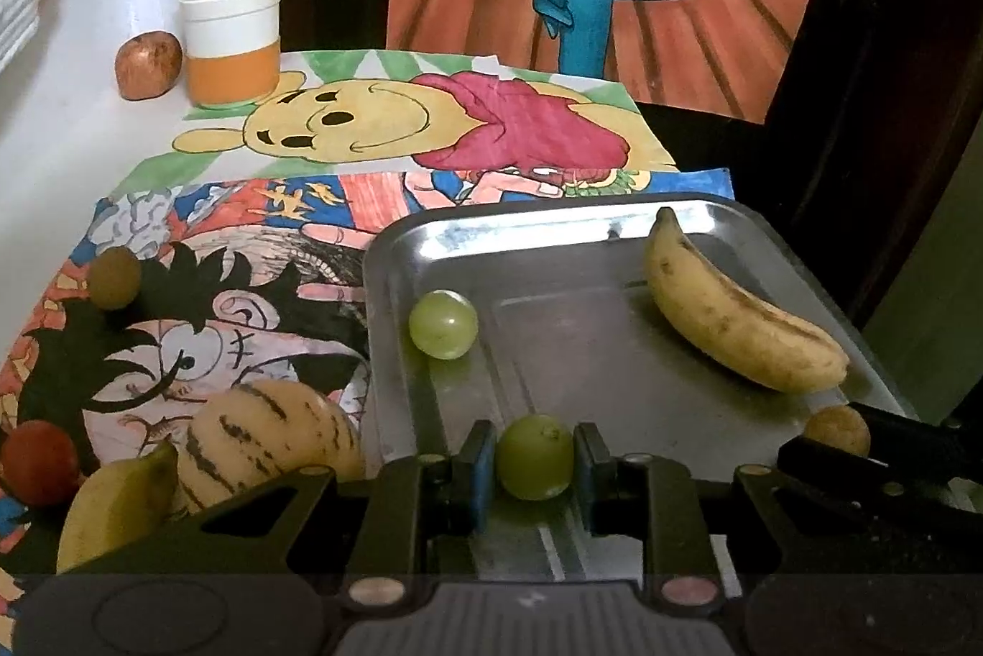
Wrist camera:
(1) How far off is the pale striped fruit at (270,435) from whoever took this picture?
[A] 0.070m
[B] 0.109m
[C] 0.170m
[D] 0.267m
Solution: [B]
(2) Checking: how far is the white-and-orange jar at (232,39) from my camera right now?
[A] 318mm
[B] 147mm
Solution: [A]
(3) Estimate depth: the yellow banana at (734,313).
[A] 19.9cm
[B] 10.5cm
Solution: [A]
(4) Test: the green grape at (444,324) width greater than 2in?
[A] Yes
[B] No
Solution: [B]
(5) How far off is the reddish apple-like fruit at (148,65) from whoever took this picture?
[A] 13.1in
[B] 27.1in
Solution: [A]
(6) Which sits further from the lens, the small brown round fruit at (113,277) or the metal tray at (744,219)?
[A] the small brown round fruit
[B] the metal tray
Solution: [B]
